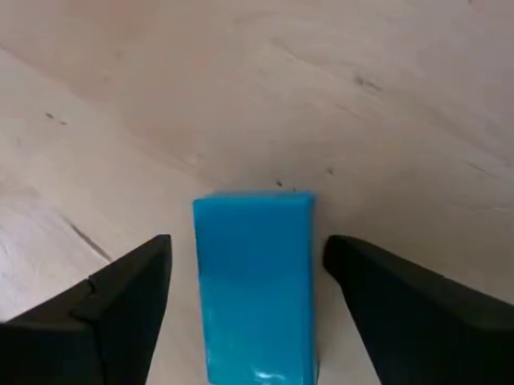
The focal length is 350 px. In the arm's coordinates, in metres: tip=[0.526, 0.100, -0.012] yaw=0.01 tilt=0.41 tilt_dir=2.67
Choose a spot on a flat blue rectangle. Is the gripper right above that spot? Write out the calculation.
Flat blue rectangle: at (254, 283)
Going straight down, the gripper lands at: (260, 248)
Gap right in the picture ≈ 0.004 m
Gap up in the picture ≈ -0.004 m
Picture right, in the arm's axes = (cos(yaw), sin(yaw)) = (cos(0.01), sin(0.01)) = (1.000, 0.010)
Picture up, in the arm's axes = (-sin(yaw), cos(yaw)) = (-0.010, 1.000)
Move = gap right * picture right + gap up * picture up = 0.004 * (1.000, 0.010) + (-0.004) * (-0.010, 1.000) = (0.004, -0.004) m
Target = tip + move = (0.526, 0.100) + (0.004, -0.004) = (0.530, 0.096) m
Distance to move = sqrt(0.004^2 + (-0.004)^2) = 0.006 m
Lined up (within 0.02 m)? 0.006 < 0.02, so yes
